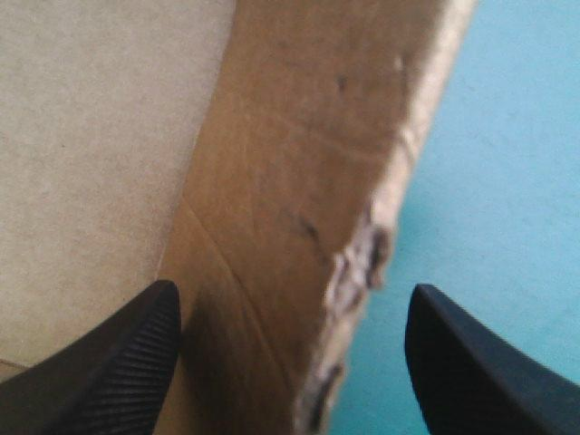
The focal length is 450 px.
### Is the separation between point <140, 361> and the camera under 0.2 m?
yes

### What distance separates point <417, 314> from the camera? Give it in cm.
11.2 cm

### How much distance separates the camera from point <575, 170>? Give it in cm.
15.9 cm

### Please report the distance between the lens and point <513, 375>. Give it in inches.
3.1 in

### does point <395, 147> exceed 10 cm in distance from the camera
no

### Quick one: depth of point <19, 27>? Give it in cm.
15.8 cm

